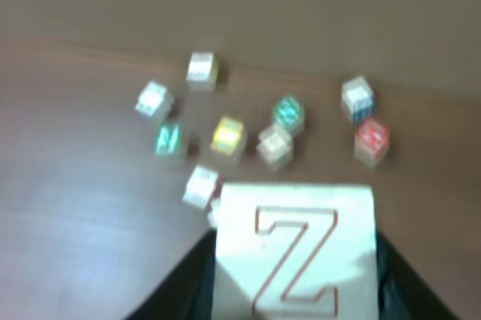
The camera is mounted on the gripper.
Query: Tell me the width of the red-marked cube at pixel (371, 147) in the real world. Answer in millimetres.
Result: 40 mm
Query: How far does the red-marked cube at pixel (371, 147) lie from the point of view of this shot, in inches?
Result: 18.8 in
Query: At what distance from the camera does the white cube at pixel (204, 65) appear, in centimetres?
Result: 55.9 cm
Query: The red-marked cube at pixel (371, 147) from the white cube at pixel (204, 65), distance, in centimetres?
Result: 25.1 cm
